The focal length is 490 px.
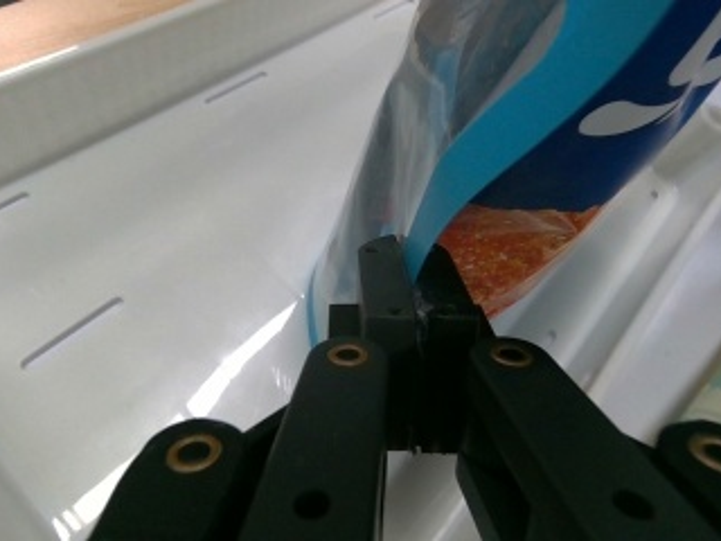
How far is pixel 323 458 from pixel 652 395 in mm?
196

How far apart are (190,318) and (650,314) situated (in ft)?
0.643

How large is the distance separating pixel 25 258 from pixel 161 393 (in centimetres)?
6.8

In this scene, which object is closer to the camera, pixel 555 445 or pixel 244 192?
pixel 555 445

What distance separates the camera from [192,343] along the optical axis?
0.540 ft

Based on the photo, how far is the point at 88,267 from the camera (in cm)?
16.8

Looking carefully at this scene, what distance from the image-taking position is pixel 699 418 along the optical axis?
0.171 meters

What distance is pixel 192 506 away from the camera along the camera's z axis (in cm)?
5.1

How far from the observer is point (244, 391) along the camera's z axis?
0.530 ft

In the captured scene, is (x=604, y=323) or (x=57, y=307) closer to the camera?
(x=57, y=307)

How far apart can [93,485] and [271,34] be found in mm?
199

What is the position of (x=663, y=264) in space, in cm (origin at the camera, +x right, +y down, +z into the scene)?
(14.5, -0.3, 23.7)

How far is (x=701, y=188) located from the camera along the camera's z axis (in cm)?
23.8

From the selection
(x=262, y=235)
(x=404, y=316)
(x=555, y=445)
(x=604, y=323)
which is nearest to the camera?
(x=555, y=445)

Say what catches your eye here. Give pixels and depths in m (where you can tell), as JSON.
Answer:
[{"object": "pouch", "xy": [593, 102]}, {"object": "tray floor", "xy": [98, 226], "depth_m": 0.176}]

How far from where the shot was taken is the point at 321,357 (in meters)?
0.074

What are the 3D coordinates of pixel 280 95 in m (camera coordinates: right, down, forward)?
(-0.037, -0.081, 0.227)

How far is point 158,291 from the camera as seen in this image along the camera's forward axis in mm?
170
